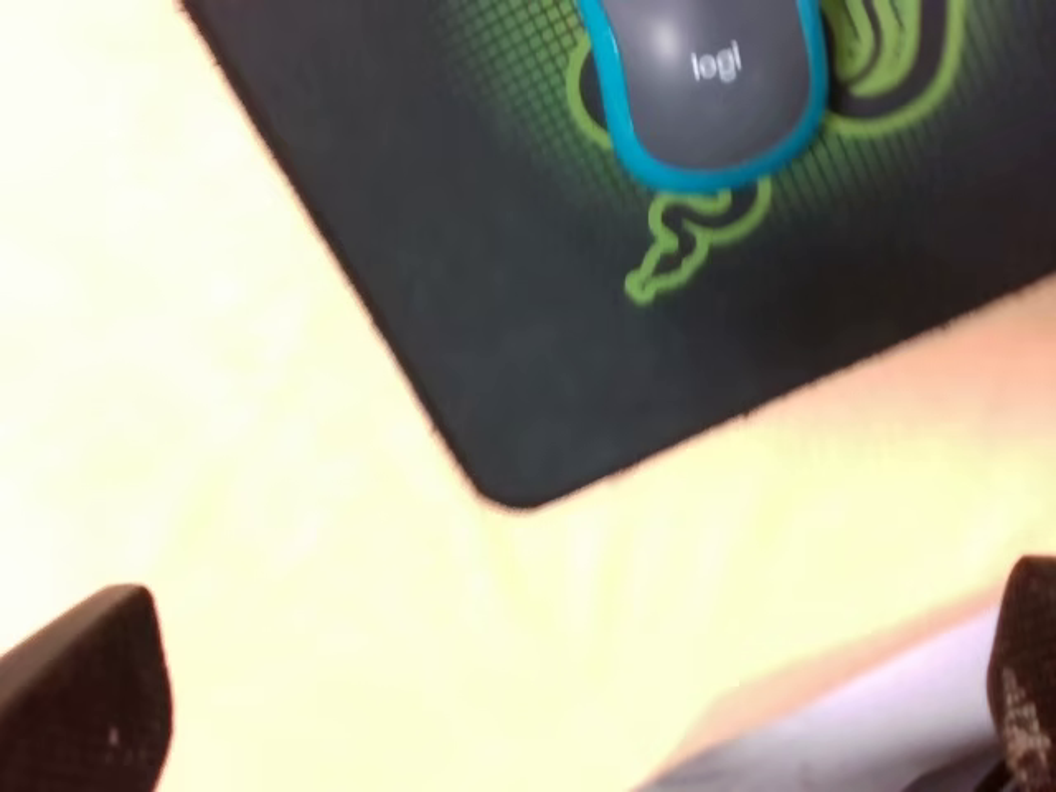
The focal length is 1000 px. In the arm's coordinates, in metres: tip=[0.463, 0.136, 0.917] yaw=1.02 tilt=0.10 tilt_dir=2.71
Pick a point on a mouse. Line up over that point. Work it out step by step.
Mouse: at (713, 83)
Spot straight below the gripper: (553, 324)
Offset right in the image ≈ 0.037 m
Offset up in the image ≈ 0.066 m
Image right, in the arm's axes = (cos(yaw), sin(yaw)) = (cos(1.02), sin(1.02)) = (0.523, 0.852)
Image up, in the arm's axes = (-sin(yaw), cos(yaw)) = (-0.852, 0.523)
Move = offset right * image right + offset up * image up = 0.037 * (0.523, 0.852) + 0.066 * (-0.852, 0.523) = (-0.037, 0.066) m
Target = tip + move = (0.463, 0.136) + (-0.037, 0.066) = (0.426, 0.202) m
Length of the move = sqrt((-0.037)^2 + 0.066^2) = 0.076 m
Lined up to begin with (within 0.02 m)? 0.076 >= 0.02, so no
